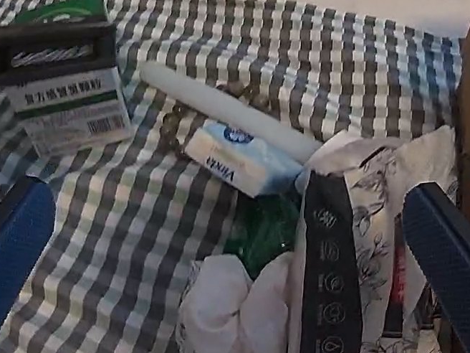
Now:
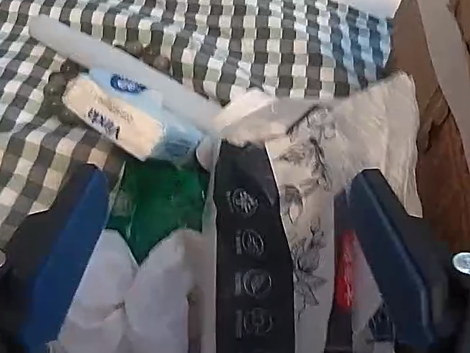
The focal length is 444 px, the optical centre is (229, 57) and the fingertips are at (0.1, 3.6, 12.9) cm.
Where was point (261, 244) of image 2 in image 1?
[338, 252]
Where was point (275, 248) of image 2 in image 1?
[347, 256]
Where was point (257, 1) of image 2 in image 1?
[342, 35]
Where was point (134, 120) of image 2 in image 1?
[245, 166]
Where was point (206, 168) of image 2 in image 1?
[300, 194]
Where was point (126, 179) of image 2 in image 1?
[238, 209]
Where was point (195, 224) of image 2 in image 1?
[292, 240]
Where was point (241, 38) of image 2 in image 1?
[330, 71]
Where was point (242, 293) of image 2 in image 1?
[323, 290]
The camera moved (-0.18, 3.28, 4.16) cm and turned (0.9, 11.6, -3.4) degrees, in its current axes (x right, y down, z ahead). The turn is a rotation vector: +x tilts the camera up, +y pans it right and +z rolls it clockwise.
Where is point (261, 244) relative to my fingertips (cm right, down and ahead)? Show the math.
Match in image 1: (338, 252)
Lens distortion: too large to triangulate
Estimated depth ≈ 13.1 cm
Right of the camera ≈ 1.0 cm
Down from the camera ≈ 5.9 cm
Offset = (right, down, depth) - fingertips = (1.0, 5.9, 13.1) - (0.1, 3.6, 12.9) = (0.9, 2.3, 0.2) cm
Between the fingers? no
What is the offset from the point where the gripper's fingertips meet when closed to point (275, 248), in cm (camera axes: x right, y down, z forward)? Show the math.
Match in image 1: (347, 256)
Lens distortion: too large to triangulate
Estimated depth ≈ 12.9 cm
Right of the camera ≈ 1.4 cm
Down from the camera ≈ 6.0 cm
Offset = (right, down, depth) - fingertips = (1.4, 6.0, 12.9) - (0.1, 3.6, 12.9) = (1.3, 2.4, 0.0) cm
Between the fingers? no
